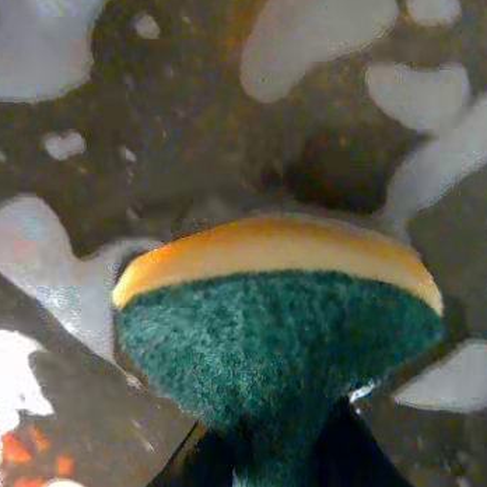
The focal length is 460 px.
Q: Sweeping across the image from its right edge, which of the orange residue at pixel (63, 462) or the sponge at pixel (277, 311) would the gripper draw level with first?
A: the sponge
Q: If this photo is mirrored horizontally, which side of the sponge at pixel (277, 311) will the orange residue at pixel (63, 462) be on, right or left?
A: right
